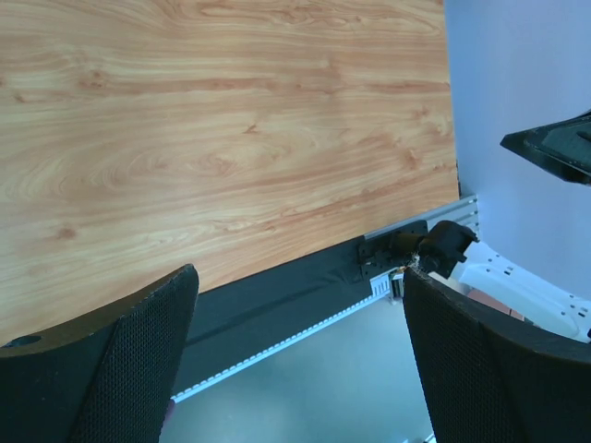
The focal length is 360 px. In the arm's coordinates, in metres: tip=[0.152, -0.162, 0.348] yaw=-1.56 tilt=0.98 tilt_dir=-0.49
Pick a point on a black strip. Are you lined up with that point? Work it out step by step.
Black strip: pixel (278, 305)
Where the gripper would land, going straight down: (132, 230)
Offset right in the picture: about 0.204 m
Offset up in the picture: about -0.123 m
Picture right, in the arm's axes = (cos(yaw), sin(yaw)) = (cos(-1.56), sin(-1.56)) = (0.011, -1.000)
Picture up, in the arm's axes = (-sin(yaw), cos(yaw)) = (1.000, 0.011)
Move = offset right * picture right + offset up * picture up = 0.204 * (0.011, -1.000) + (-0.123) * (1.000, 0.011) = (-0.121, -0.205) m
New position = tip + move = (0.152, -0.162) + (-0.121, -0.205) = (0.031, -0.367) m
Length of the move = sqrt((-0.121)^2 + (-0.205)^2) = 0.238 m
Lined up (within 0.02 m)? 0.238 >= 0.02, so no
